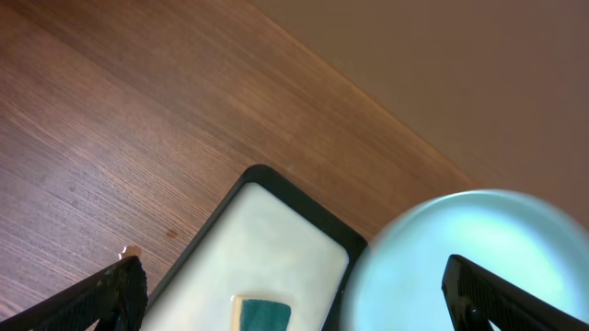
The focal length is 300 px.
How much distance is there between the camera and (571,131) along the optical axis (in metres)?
0.434

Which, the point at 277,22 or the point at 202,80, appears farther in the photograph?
the point at 277,22

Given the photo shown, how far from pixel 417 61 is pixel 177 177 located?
0.386 m

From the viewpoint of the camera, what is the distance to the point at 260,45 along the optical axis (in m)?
0.482

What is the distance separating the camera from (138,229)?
0.304 meters

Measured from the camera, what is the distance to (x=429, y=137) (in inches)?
21.84

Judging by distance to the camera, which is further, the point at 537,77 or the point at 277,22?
the point at 277,22

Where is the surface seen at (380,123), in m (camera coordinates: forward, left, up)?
(0.526, -0.150, 0.075)

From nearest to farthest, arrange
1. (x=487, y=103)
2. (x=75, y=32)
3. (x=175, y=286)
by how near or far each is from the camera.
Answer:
(x=175, y=286) → (x=75, y=32) → (x=487, y=103)

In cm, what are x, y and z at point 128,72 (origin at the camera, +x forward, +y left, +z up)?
(36.9, 20.8, 11.7)

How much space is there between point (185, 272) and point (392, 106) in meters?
0.431

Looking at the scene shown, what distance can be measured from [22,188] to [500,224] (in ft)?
1.340

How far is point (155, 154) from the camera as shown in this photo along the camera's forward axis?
343 millimetres

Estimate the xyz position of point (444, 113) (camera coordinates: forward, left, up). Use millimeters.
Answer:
(505, -253, 89)

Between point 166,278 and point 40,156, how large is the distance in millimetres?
173

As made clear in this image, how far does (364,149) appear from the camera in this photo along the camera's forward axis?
19.10 inches

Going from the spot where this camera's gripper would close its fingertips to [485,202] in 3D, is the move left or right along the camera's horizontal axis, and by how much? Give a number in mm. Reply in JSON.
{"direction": "right", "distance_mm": 134}

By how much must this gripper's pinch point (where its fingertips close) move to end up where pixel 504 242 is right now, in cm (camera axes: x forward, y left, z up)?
(11.8, -15.2, -2.1)

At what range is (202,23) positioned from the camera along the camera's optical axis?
1.477ft

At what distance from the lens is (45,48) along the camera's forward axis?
33.8cm

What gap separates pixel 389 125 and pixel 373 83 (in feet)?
0.264

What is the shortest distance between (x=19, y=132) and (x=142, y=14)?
223 mm

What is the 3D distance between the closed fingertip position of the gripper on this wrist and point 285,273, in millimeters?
267

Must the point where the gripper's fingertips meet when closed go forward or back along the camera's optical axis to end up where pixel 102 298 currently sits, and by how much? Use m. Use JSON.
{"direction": "back", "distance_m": 0.020}

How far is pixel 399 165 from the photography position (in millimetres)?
504

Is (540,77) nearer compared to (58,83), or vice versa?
(58,83)

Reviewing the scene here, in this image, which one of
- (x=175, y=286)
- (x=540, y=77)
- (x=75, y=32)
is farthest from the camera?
(x=540, y=77)
